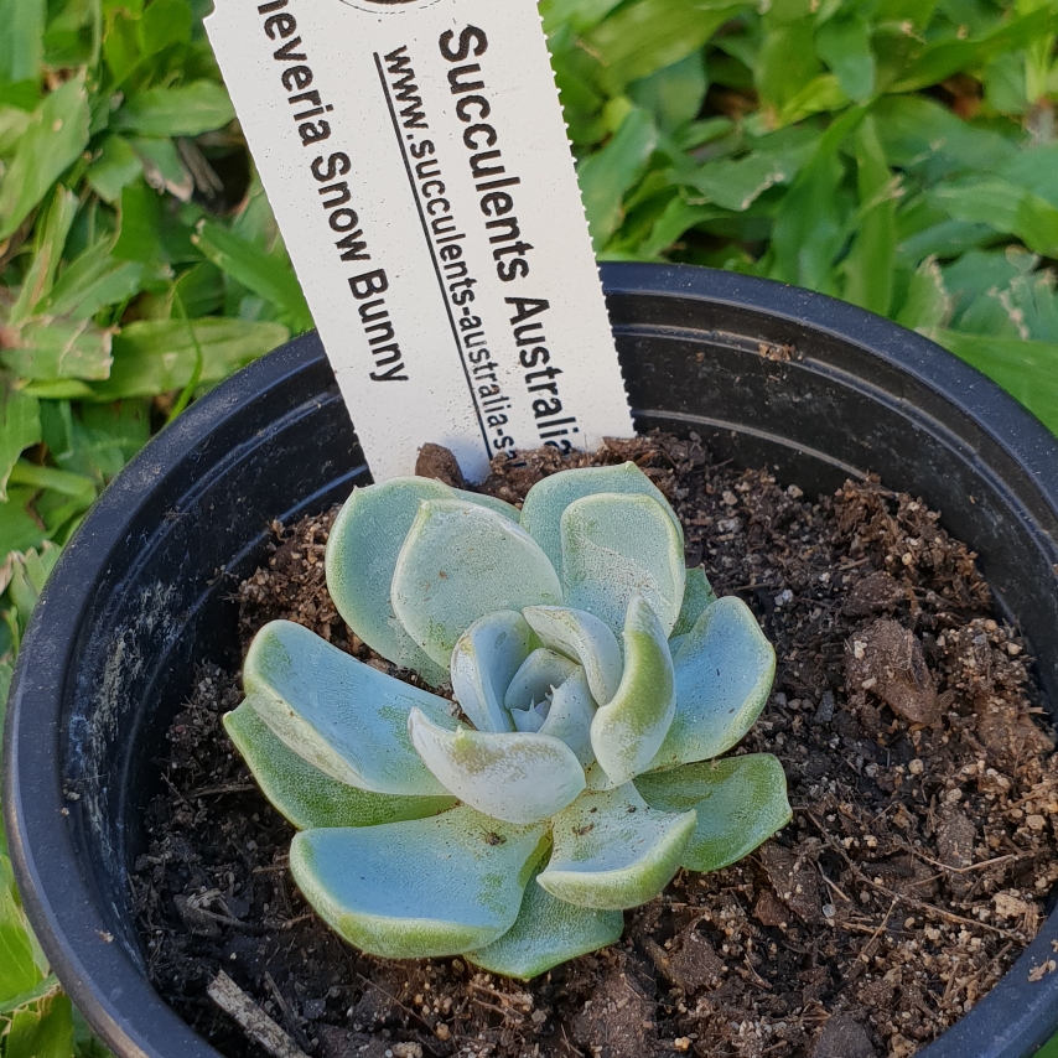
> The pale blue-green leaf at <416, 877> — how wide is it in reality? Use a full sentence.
To fit around the pale blue-green leaf at <416, 877>, the fingers should spread 1.2 cm.
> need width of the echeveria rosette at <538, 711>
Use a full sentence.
The physical width of the echeveria rosette at <538, 711> comes out to 4.6 cm.
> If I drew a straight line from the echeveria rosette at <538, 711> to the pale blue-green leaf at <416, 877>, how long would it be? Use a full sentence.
The vector from the echeveria rosette at <538, 711> to the pale blue-green leaf at <416, 877> has a length of 1.9 cm.
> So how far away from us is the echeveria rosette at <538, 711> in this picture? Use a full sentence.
In camera coordinates, the echeveria rosette at <538, 711> has a depth of 15.5 cm.
